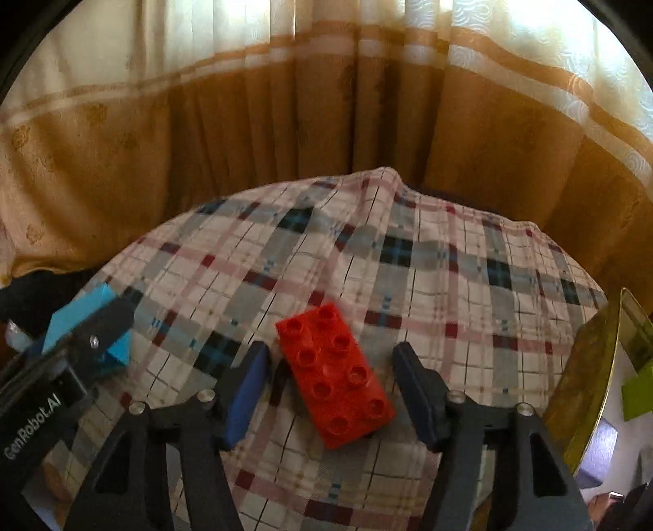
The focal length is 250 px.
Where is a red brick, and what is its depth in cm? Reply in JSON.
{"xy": [335, 374], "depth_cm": 10.0}
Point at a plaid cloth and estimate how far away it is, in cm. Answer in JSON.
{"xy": [408, 261], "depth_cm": 16.1}
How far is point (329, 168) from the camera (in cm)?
48.6
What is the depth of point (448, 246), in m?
0.162
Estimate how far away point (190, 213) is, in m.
0.186
